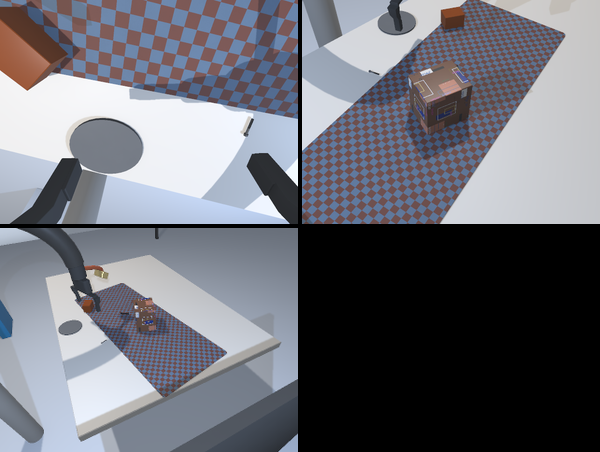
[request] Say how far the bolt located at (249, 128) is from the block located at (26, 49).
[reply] ~9.3 inches
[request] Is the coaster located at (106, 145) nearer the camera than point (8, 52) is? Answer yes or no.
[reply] No
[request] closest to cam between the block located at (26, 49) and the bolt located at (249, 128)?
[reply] The block
